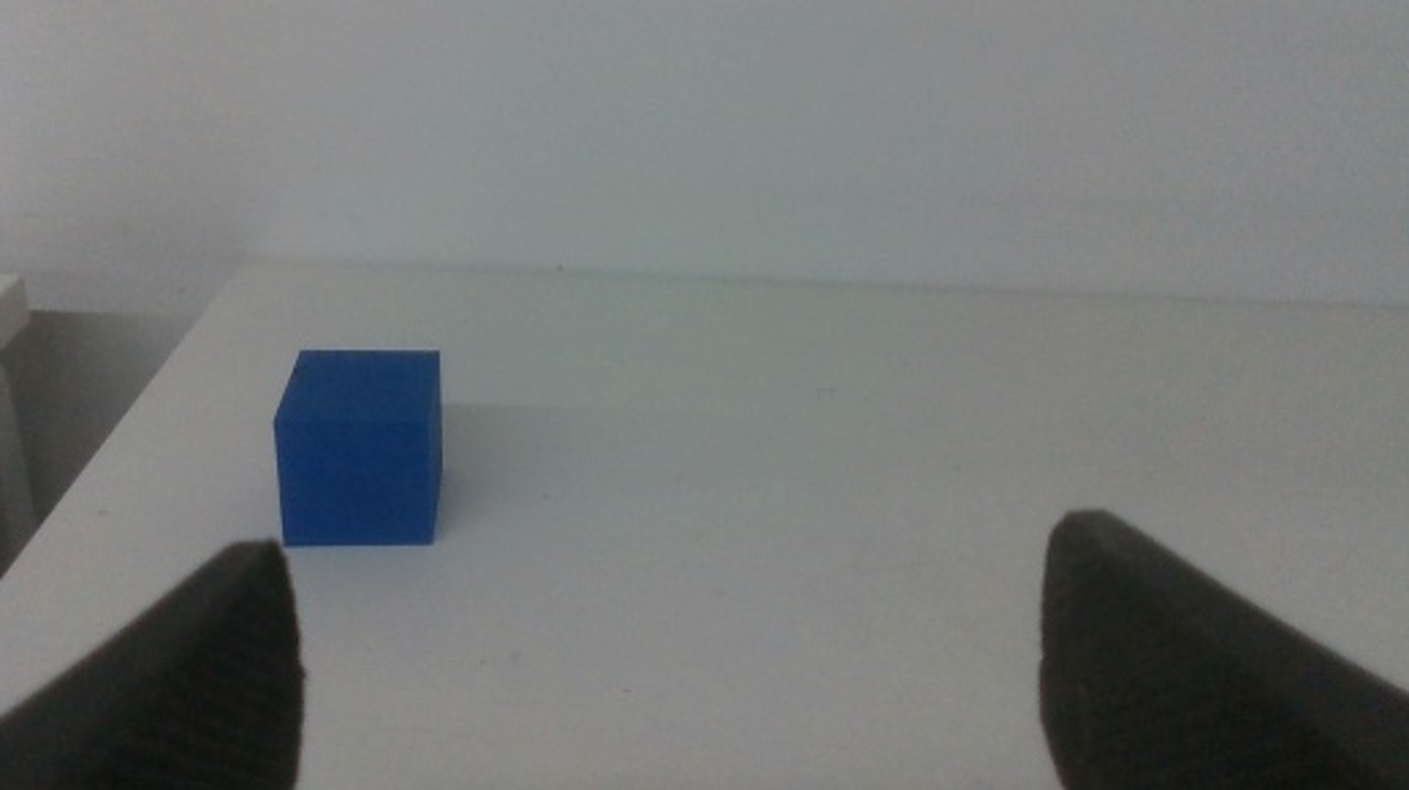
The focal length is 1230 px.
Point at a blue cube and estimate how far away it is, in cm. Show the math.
Location: (359, 408)
Edge pixels: (358, 351), (358, 544)
Apparent span = 544 - 351 = 193 px
True span ≈ 7.0 cm
Depth = focal length × true span / apparent span = 1230 × 7.0 / 193 = 44.6 cm
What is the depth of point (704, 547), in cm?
44.8
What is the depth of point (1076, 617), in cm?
10.7
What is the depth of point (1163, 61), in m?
0.601
